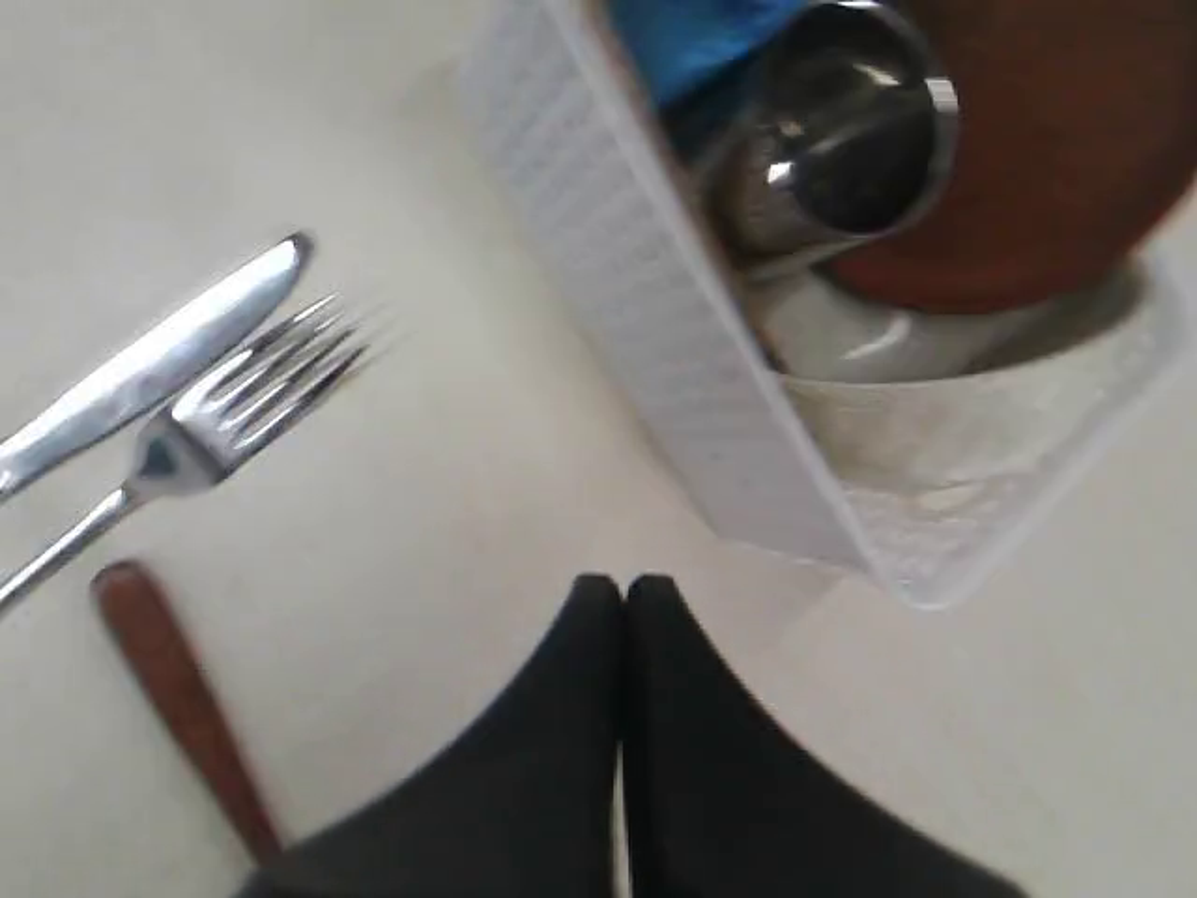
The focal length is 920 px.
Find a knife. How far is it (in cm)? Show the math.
Position in the image: (156, 365)
Edge pixels: (135, 342), (172, 394)
Size in the image = √((172 - 135)² + (394 - 342)²) = 64 px
Physical size ≈ 1.7 cm
Depth = focal length × physical size / size in the image = 920 × 1.7 / 64 = 24.4 cm
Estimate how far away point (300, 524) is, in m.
0.271
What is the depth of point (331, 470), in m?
0.275
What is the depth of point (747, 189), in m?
0.266
